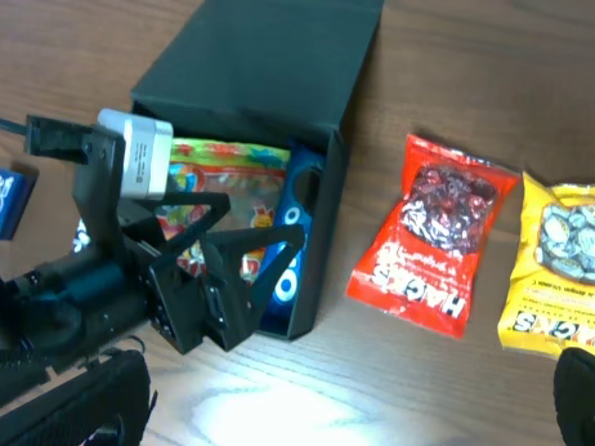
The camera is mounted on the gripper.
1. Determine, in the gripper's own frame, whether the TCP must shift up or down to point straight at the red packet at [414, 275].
down
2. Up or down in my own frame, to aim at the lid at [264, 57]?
up
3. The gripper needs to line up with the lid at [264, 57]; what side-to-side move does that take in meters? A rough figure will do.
left: 0.08 m
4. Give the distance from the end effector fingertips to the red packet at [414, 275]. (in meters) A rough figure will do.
0.30 m
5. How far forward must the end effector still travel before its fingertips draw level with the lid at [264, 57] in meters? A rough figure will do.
0.37 m
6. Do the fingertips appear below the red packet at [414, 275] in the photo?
yes
